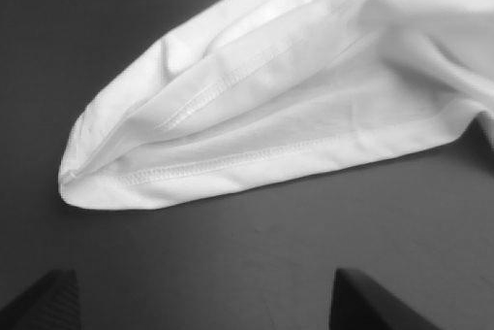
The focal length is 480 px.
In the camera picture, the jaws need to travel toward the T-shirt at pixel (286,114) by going up.
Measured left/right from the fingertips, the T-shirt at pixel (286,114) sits 4.2 cm right.
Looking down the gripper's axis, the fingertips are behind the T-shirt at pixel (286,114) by 14.0 cm.
